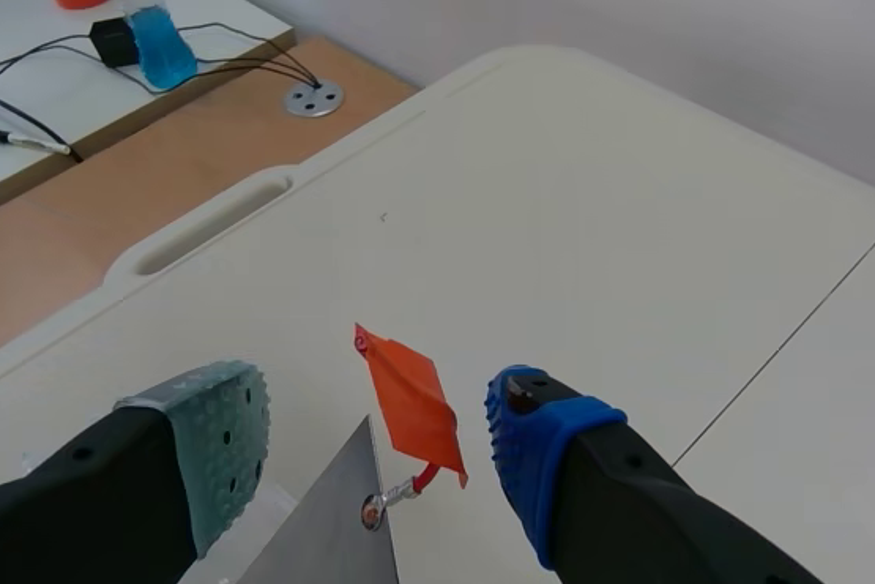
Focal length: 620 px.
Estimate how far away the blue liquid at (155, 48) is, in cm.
78.9
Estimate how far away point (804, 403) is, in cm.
27.0
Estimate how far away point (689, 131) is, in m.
0.371
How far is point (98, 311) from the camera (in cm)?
31.7
